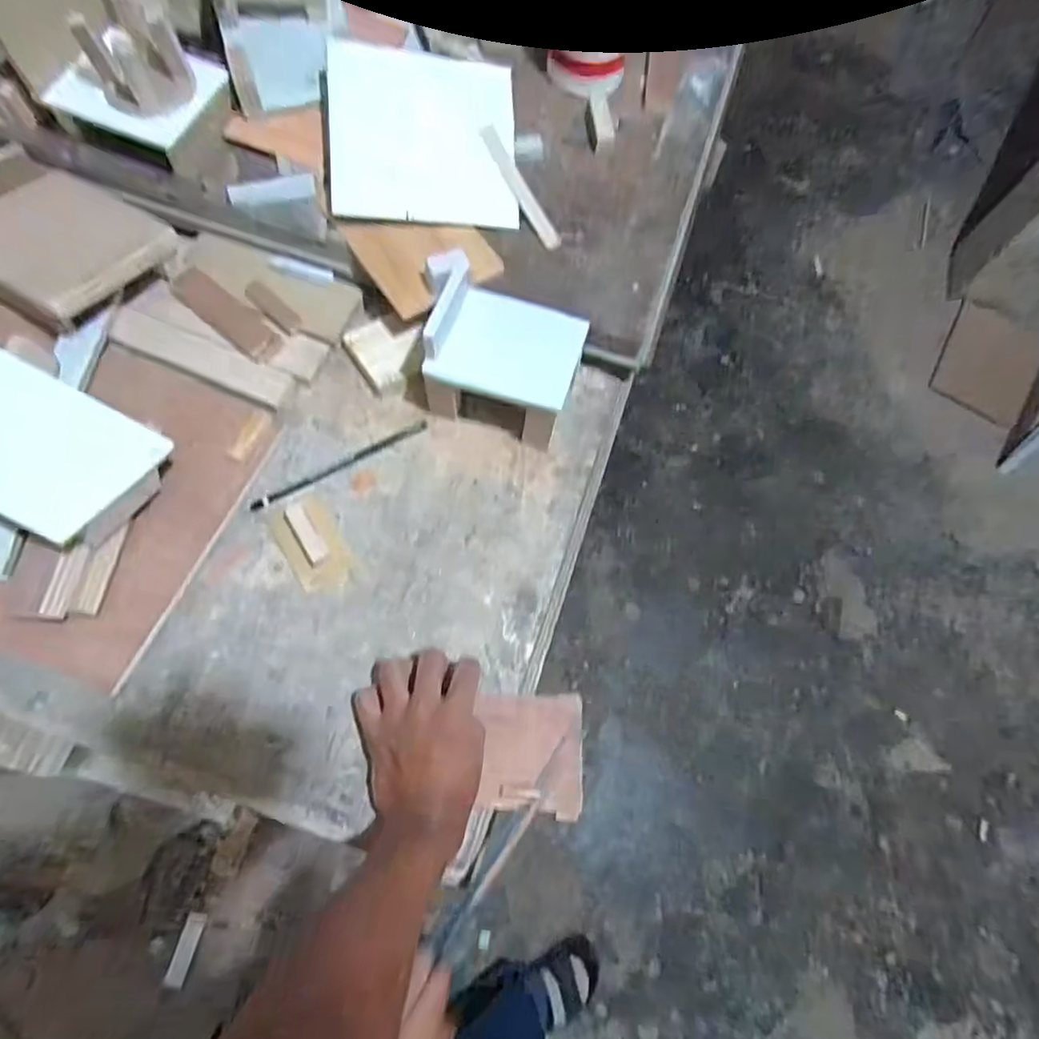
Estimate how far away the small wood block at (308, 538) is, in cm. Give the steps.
Edge pixels: (289, 503), (322, 562)
True span ≈ 5.4 cm
Apparent span = √((322 - 289)² + (562 - 503)²) = 68 px
Focal length ≈ 620 px
Distance = focal length × true span / apparent span = 620 × 5.4 / 68 = 49.2 cm
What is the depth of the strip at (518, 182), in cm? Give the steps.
Edge pixels: (484, 127), (555, 249)
True span ≈ 13.0 cm
Apparent span = √((555 - 484)² + (249 - 127)²) = 141 px
Distance = focal length × true span / apparent span = 620 × 13.0 / 141 = 57.2 cm
